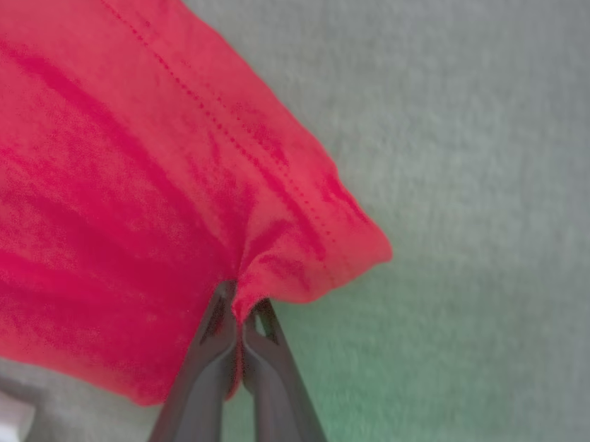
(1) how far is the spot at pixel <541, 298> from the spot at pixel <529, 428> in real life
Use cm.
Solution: 3.9 cm
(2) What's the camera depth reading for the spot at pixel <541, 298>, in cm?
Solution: 11.6 cm
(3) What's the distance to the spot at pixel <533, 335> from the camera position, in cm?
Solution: 11.5 cm
